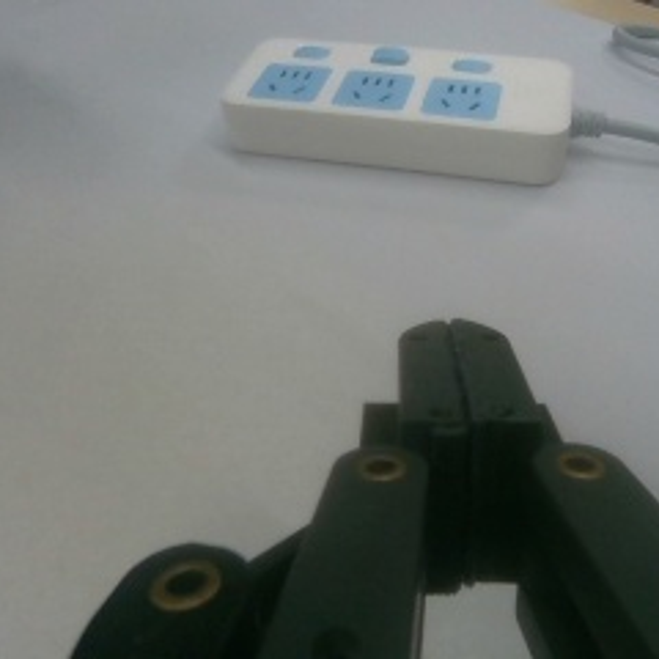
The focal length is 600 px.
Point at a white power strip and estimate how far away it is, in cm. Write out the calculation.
Position in the image: (380, 105)
Opposite edges: (226, 93), (568, 124)
Span in the image = √((568 − 226)² + (124 − 93)²) = 343 px
True span ≈ 16.1 cm
Distance = focal length × true span / span in the image = 600 × 16.1 / 343 = 28.2 cm
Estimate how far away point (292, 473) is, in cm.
19.2
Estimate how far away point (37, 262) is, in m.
0.256
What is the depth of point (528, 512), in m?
0.073
